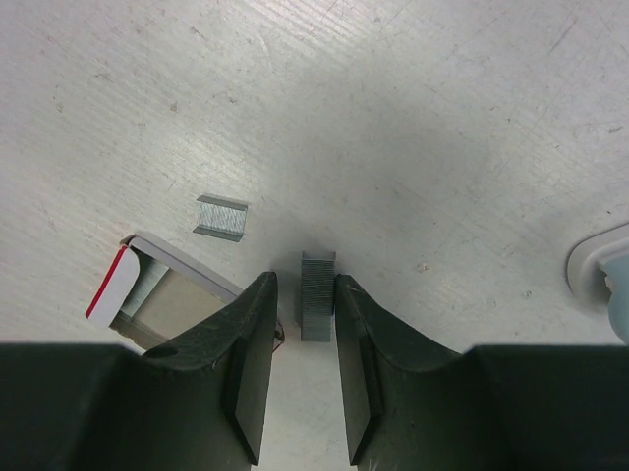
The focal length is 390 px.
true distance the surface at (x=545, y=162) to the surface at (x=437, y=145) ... 3.7 cm
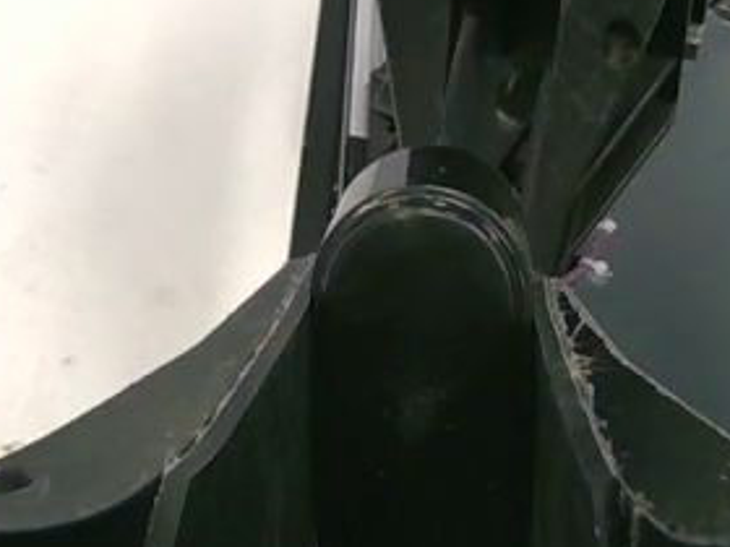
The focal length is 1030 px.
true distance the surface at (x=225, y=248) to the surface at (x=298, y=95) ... 12.0 cm
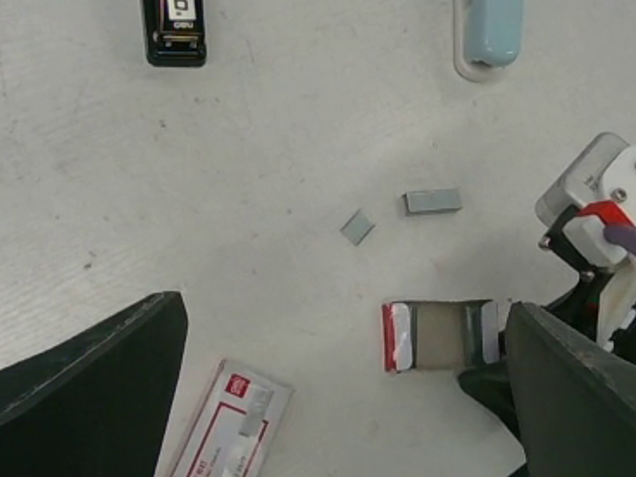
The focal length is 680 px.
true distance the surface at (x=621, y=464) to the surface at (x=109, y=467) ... 7.8 cm
